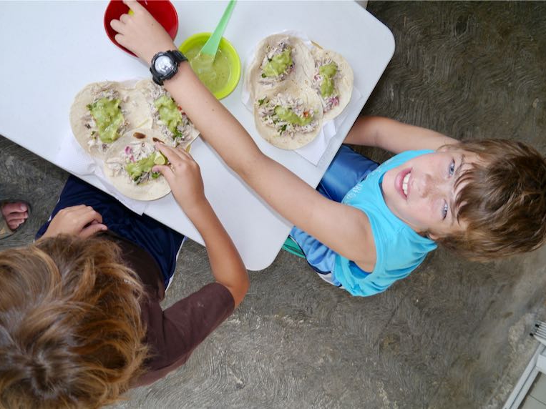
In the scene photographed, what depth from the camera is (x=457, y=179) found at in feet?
3.52

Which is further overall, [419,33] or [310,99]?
[419,33]

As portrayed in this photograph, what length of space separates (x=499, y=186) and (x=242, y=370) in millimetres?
1461

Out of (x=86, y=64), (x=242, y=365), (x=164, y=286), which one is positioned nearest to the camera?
(x=86, y=64)

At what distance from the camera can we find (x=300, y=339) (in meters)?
2.02

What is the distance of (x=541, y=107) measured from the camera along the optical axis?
86.7 inches

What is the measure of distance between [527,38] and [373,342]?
1.83 meters

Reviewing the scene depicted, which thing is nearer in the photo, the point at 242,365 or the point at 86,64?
the point at 86,64

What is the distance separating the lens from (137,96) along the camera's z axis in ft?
3.62

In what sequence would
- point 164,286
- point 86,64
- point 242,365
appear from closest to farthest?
point 86,64 < point 164,286 < point 242,365

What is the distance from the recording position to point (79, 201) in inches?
50.6

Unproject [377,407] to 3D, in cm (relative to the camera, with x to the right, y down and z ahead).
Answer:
(55, 108, 211)

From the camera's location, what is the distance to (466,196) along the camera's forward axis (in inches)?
41.2

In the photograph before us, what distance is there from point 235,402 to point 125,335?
1276 millimetres

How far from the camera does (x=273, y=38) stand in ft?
3.76

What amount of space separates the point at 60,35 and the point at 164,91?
0.29 meters

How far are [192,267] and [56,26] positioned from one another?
1.16m

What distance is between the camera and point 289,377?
2.01m

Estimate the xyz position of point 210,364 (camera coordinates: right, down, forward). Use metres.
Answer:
(-0.30, 0.77, 1.93)

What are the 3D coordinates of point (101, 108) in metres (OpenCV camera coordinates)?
(-0.45, -0.25, 1.05)

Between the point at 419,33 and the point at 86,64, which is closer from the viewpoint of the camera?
the point at 86,64

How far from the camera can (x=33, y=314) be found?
0.78m

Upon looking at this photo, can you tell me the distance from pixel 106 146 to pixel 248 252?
0.50 metres
